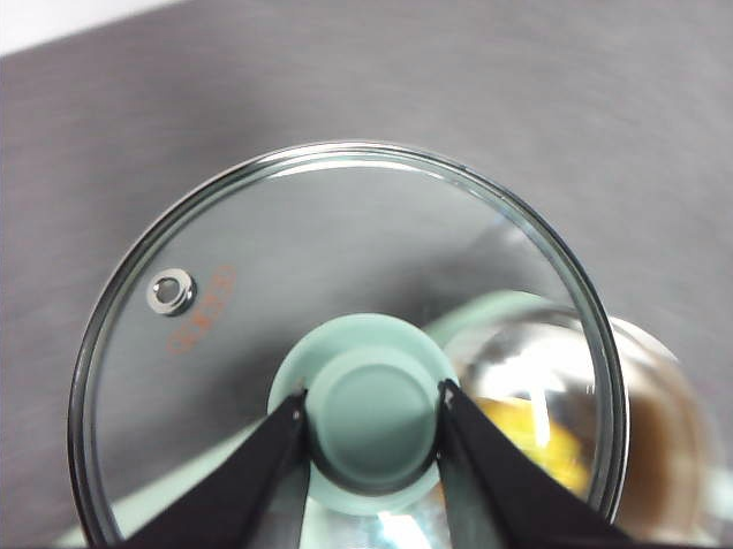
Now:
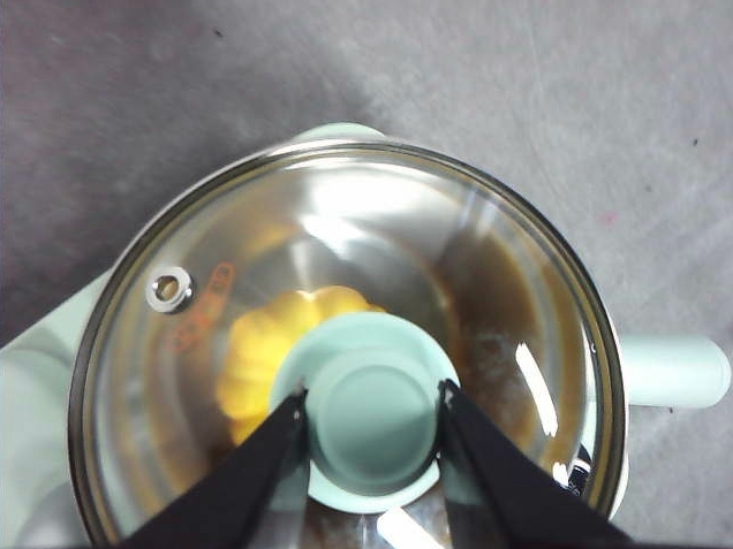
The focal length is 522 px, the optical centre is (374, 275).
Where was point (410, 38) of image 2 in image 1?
[565, 238]
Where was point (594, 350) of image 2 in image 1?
moved
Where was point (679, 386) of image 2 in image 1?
out of view
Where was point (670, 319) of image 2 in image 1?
out of view
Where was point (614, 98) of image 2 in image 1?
[717, 300]
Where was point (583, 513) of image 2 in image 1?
on the gripper
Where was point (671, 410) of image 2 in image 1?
out of view
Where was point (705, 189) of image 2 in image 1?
out of view
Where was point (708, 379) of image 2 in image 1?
out of view
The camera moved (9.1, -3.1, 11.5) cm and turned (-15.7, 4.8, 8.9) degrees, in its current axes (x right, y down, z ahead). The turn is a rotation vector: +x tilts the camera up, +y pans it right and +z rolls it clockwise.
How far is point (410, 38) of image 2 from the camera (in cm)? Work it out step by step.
In image 1: (565, 238)
Lens distortion: small
Corrected for the turn = (565, 238) rotated by (15.7, -4.8, -8.9) degrees = (508, 63)
Parallax in x = 508 - 410 = 98 px
Pixels from centre = 508 - 374 = 134 px
Depth = (focal length * move right - pixels from centre * move ahead) / parallax = (522 * 9.1 - 134 * 11.5) / 98 = (4750.2 - 1541) / 98 = 3209.2 / 98 = 32.7 cm
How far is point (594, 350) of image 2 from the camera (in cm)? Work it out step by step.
In image 1: it moved, so can't triangulate
Estimated depth: about 15.8 cm
